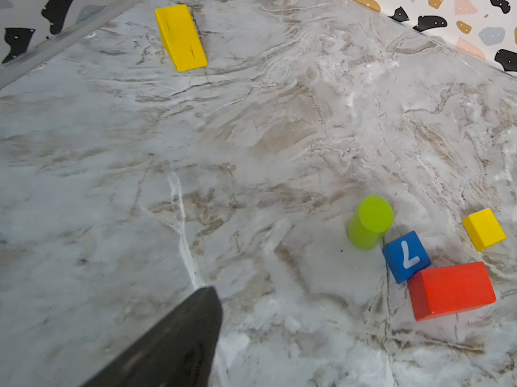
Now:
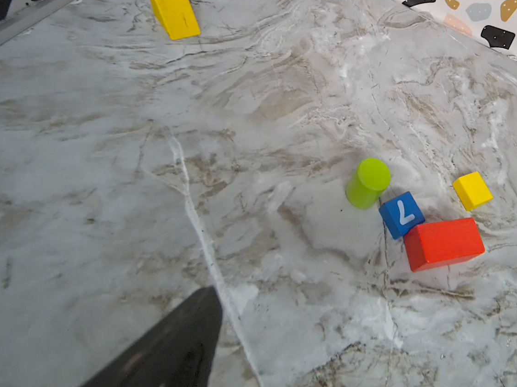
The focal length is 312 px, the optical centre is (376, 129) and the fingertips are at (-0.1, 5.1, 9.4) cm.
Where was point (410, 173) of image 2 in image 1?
[417, 209]
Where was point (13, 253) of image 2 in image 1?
[2, 296]
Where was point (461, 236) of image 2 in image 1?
[470, 283]
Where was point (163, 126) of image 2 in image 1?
[163, 160]
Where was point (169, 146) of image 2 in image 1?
[167, 181]
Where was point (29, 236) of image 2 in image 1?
[19, 277]
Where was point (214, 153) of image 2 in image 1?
[212, 189]
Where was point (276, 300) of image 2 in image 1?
[268, 352]
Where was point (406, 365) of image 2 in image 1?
out of view
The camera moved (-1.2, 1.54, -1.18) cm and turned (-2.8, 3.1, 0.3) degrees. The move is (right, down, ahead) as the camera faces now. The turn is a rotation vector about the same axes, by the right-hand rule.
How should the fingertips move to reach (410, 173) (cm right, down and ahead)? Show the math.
In image 1: (417, 209)
Lens distortion: small, but non-square pixels can throw off triangulation
Depth by eye ≈ 32.2 cm
Right of the camera ≈ 3.5 cm
Down from the camera ≈ 4.3 cm
From the fingertips = (right, down, depth) - fingertips = (3.5, 4.3, 32.2) - (-0.1, 5.1, 9.4) = (3.6, -0.8, 22.8) cm
Between the fingers? no
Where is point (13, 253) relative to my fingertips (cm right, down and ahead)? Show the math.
In image 1: (2, 296)
Lens distortion: small
With the camera's turn undone = (2, 296) rotated by (2.8, -3.1, -0.3) degrees = (-30, 290)
Shift in x = -30 - 13 = -43 px
Pixels from centre = -30 - 376 = -406 px
Depth = (focal length * move right - pixels from centre * move ahead) / shift = (312 * (-1.2) - (-406) * (-1.18)) / (-43) = (-374.4 - 479.08) / (-43) = -853.48 / (-43) = 19.8 cm
Right of the camera ≈ -23.2 cm
Down from the camera ≈ 7.3 cm
From the fingertips = (right, down, depth) - fingertips = (-23.2, 7.3, 19.8) - (-0.1, 5.1, 9.4) = (-23.1, 2.2, 10.4) cm
Between the fingers? no
